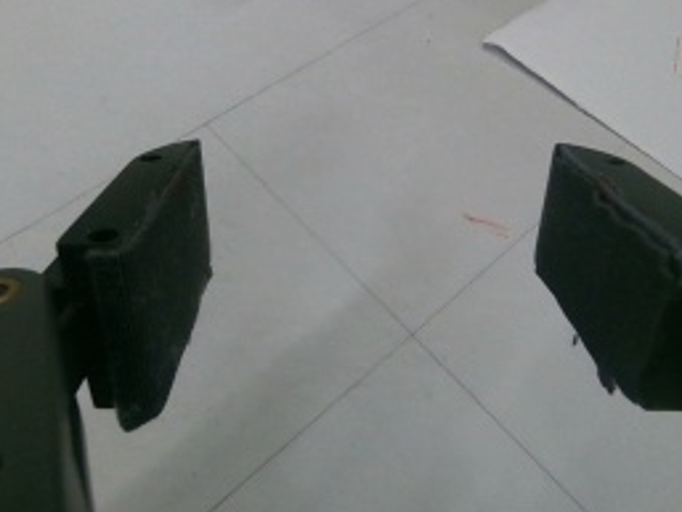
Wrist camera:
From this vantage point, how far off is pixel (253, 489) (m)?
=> 0.128 m.
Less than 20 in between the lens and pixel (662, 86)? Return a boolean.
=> true
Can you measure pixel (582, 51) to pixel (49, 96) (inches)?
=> Straight line: 7.1 in.
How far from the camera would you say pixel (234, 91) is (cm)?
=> That's 18.5 cm.
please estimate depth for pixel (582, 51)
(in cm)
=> 20.2 cm or so.
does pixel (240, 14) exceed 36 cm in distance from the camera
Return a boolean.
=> false
